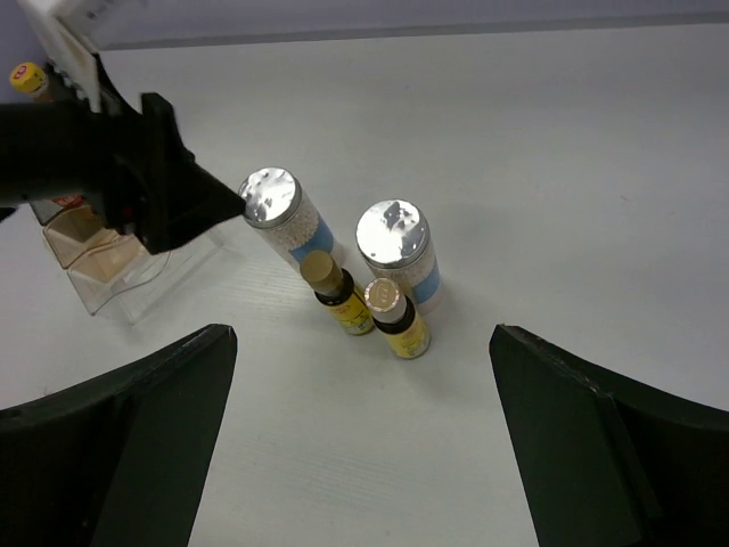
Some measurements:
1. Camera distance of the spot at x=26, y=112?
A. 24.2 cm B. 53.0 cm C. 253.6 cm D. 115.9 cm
A
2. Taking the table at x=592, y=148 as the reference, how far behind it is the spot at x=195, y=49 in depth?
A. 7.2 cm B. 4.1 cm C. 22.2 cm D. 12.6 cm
C
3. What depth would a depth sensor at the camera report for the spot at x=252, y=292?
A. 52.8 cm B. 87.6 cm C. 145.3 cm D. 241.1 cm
A
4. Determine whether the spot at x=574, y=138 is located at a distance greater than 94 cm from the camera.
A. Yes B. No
B
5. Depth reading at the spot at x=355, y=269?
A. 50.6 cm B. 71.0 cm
A
